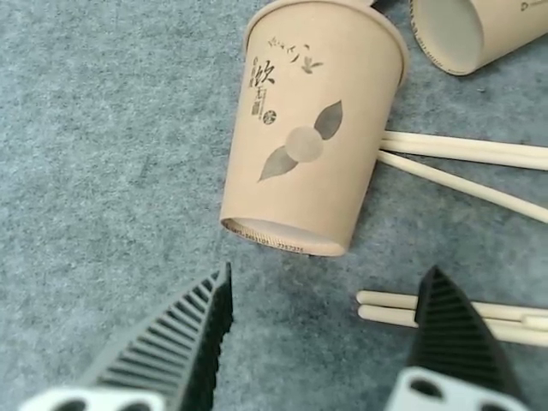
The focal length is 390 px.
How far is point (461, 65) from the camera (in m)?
0.175
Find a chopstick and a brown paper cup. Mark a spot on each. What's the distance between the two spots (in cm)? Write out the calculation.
Chopstick: pixel (501, 199), depth ≈ 15.4 cm
Brown paper cup: pixel (326, 62), depth ≈ 13.1 cm
Offset in the image plane ≈ 8.6 cm
Depth offset = 15.4 − 13.1 = 2.3 cm
Straight-line distance = √(offset in the image plane² + depth offset²) = √(8.6² + 2.3²) = 8.9 cm
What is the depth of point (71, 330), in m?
0.159
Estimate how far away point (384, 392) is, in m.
0.141
